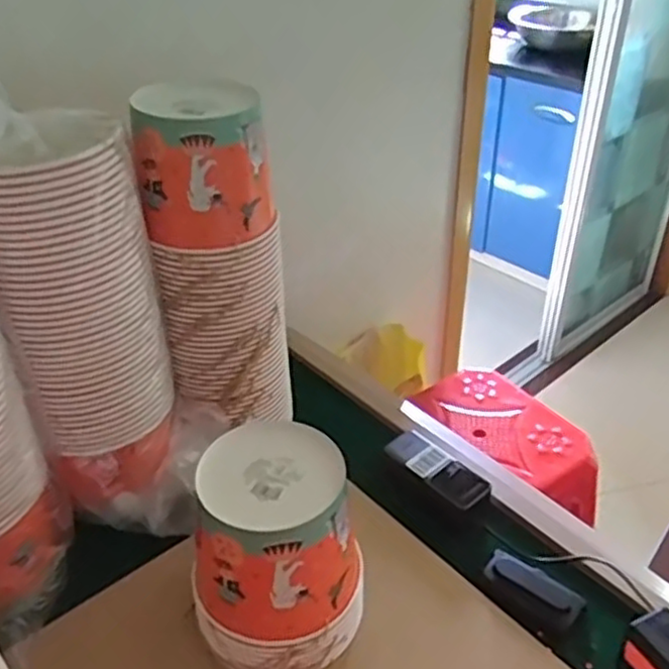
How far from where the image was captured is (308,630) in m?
0.62

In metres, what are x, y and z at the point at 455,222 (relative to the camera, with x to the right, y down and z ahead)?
(0.264, -0.244, 1.536)

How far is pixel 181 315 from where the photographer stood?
0.77 meters

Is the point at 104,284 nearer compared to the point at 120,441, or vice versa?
the point at 104,284

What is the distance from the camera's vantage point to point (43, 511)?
2.277 ft

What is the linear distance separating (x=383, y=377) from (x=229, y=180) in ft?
2.69

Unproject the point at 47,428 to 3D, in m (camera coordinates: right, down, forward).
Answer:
(-0.283, 0.093, 0.697)

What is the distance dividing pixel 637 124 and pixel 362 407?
156.4 cm

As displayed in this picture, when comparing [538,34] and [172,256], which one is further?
[538,34]

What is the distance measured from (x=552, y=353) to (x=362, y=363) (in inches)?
41.76

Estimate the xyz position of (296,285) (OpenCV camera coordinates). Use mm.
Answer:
(-85, -110, 1570)

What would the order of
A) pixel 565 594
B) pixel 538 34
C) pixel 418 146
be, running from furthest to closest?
pixel 538 34, pixel 418 146, pixel 565 594

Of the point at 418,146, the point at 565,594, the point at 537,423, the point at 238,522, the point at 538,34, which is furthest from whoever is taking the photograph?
the point at 538,34

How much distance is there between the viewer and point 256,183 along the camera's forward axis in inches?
28.74

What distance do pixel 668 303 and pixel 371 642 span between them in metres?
2.30

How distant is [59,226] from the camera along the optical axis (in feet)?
1.98

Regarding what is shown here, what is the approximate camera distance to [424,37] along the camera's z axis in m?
1.32

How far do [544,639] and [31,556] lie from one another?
51.5 cm

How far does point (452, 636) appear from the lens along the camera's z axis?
69.3 cm

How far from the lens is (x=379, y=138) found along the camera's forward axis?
1.50 meters

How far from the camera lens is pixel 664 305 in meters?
2.62

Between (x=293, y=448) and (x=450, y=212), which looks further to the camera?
(x=450, y=212)

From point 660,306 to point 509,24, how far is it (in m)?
1.17
